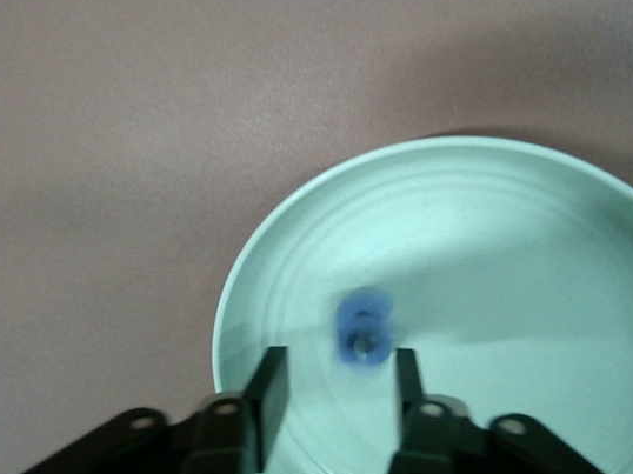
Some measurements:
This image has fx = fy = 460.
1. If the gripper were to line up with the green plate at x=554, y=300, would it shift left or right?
Right
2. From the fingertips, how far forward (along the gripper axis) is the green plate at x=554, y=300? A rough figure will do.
Approx. 0.02 m
